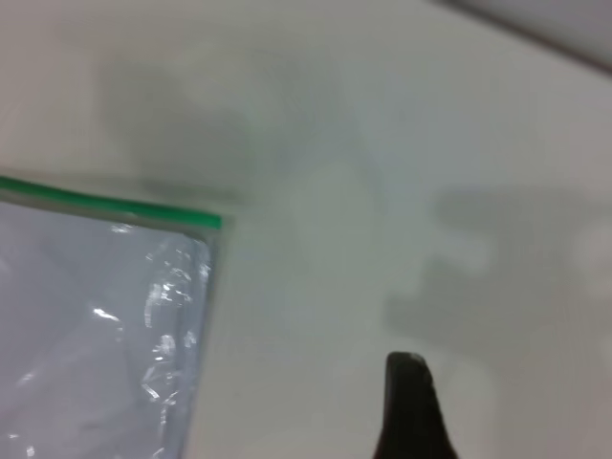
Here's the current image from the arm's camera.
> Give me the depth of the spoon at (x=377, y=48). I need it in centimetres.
I don't see any spoon in this image.
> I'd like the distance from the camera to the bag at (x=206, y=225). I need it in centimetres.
41.7 cm
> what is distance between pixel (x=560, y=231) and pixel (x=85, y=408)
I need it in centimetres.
35.9 cm
